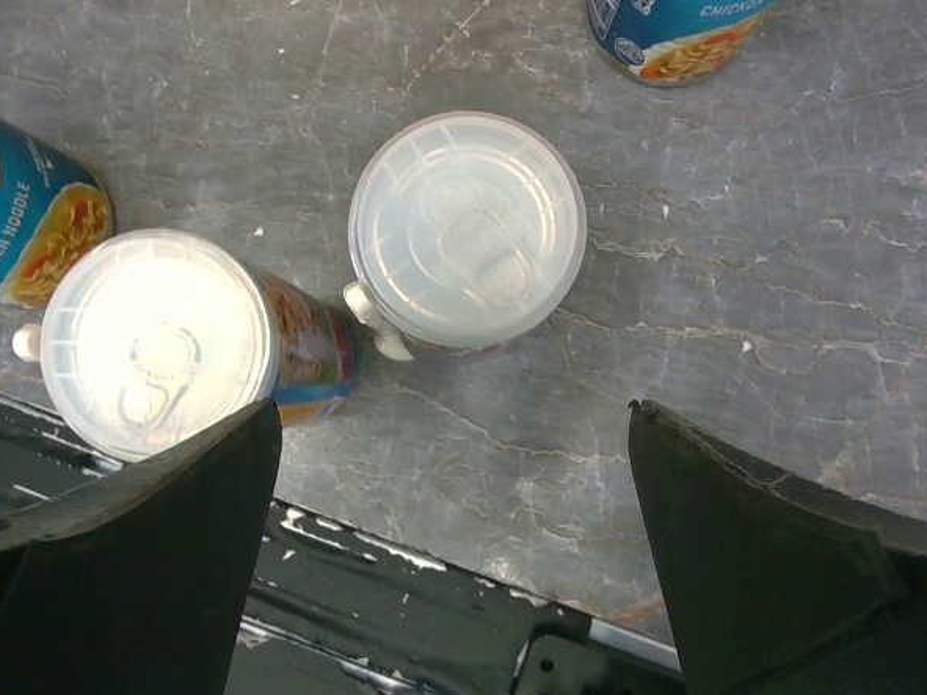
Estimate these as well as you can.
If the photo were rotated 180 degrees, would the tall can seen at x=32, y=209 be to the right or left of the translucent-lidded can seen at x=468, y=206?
right

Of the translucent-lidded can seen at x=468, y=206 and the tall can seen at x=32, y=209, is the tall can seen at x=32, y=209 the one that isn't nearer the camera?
yes

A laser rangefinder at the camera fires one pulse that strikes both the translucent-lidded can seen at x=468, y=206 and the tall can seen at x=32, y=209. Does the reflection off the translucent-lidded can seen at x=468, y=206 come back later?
no

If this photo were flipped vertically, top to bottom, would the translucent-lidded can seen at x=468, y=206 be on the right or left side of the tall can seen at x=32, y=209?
right

